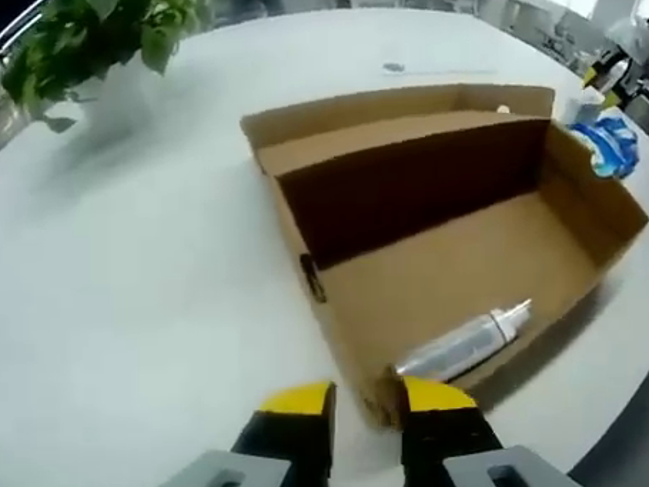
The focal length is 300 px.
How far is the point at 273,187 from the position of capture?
178 millimetres

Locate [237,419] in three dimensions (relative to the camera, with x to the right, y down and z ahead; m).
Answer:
(-0.066, 0.122, 0.181)

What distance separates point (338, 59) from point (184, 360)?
54.7 cm

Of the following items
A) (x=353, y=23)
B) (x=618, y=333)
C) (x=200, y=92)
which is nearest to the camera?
(x=618, y=333)

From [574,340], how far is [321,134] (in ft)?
1.087

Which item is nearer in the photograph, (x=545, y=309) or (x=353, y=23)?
(x=545, y=309)

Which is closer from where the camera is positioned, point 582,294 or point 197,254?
point 582,294

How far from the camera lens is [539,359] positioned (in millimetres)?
184

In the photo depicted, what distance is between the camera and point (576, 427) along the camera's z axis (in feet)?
0.471

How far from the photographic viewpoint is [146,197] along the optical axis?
31.1cm

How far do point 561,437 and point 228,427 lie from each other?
25.4cm

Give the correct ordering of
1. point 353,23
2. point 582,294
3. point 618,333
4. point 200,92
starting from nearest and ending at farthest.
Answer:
point 582,294 < point 618,333 < point 200,92 < point 353,23

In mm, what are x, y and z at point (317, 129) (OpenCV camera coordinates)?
(-11, -129, 327)

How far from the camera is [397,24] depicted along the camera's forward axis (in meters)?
0.681

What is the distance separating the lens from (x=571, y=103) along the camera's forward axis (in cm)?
34.4

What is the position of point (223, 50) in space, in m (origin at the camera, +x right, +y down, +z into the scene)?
(-0.261, -0.458, 0.592)

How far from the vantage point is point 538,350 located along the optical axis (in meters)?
0.189

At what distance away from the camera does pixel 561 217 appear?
259 millimetres

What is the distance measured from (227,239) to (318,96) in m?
0.266

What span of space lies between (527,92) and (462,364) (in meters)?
0.309

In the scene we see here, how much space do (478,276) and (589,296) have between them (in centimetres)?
13.3

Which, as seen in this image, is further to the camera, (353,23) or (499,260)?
(353,23)

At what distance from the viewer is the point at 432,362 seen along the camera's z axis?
16.9cm
